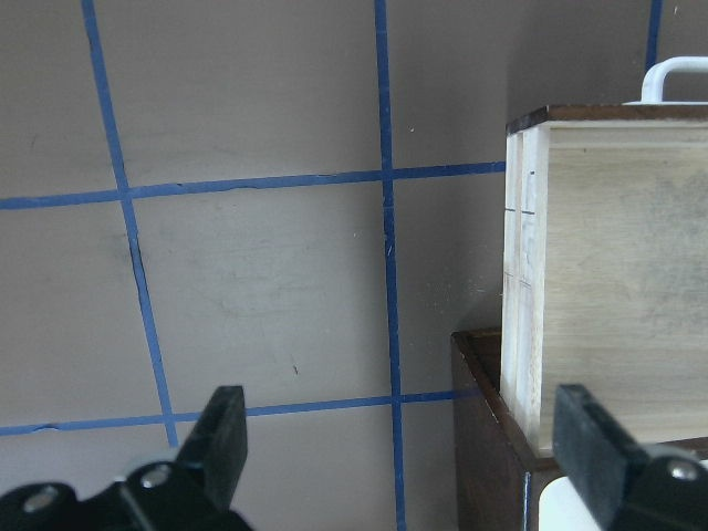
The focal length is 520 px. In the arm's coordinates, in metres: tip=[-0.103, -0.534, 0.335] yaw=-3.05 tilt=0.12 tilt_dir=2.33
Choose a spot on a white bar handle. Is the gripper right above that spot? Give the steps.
White bar handle: pixel (689, 65)
Going straight down, the gripper lands at: (356, 201)
Gap right in the image ≈ 0.213 m
Gap up in the image ≈ 0.106 m
Image right, in the arm's axes = (cos(yaw), sin(yaw)) = (cos(-3.05), sin(-3.05)) = (-0.996, -0.091)
Image up, in the arm's axes = (-sin(yaw), cos(yaw)) = (0.091, -0.996)
Move = gap right × image right + gap up × image up = 0.213 × (-0.996, -0.091) + 0.106 × (0.091, -0.996) = (-0.203, -0.125) m
New position = tip + move = (-0.103, -0.534) + (-0.203, -0.125) = (-0.306, -0.659) m
Length of the move = √((-0.203)² + (-0.125)²) = 0.238 m
Lined up (within 0.02 m)? 0.238 ≥ 0.02, so no
